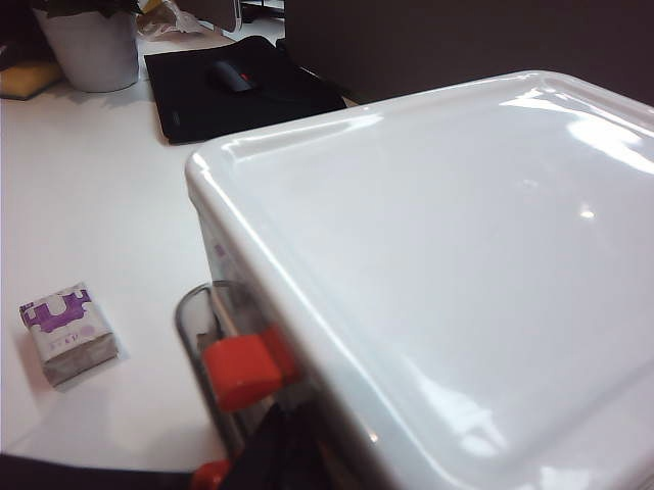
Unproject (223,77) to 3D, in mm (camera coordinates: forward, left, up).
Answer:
(776, 182, 277)

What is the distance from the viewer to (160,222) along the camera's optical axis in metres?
0.528

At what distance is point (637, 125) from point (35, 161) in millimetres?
687

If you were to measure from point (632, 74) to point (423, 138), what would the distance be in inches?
16.11

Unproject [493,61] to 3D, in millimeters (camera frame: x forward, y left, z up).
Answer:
(567, -194, 221)

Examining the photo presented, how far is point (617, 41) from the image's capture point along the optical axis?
0.449 meters

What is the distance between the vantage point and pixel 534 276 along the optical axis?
0.403 ft

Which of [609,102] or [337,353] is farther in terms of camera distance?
[609,102]

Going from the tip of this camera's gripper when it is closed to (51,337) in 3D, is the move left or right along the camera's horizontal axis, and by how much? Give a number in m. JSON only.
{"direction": "left", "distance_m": 0.205}

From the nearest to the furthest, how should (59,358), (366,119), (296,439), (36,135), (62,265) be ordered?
(296,439), (366,119), (59,358), (62,265), (36,135)

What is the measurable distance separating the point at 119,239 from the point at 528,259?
0.470 m

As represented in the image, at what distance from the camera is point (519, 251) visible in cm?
12.9

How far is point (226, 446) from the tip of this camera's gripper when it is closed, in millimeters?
259

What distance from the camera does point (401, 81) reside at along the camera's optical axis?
2.299 ft

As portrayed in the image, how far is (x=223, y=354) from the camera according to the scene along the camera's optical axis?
0.343 ft

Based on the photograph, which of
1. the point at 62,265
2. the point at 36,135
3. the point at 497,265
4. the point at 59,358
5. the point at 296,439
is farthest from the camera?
the point at 36,135

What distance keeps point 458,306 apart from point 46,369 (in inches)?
13.62

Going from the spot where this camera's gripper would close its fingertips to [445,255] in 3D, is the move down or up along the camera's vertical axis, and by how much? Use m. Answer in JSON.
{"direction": "up", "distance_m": 0.034}

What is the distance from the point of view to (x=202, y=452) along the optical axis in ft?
1.051

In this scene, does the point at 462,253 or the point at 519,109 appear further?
the point at 519,109

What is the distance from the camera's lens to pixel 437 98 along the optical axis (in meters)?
0.180

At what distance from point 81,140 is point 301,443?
717 millimetres

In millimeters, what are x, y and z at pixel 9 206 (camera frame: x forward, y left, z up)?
(546, 378, 43)

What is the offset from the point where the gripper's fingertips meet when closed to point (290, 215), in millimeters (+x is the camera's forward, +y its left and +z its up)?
(30, 3, 45)

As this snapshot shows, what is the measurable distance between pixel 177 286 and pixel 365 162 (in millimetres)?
347

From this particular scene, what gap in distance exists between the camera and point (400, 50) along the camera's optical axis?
0.678 meters
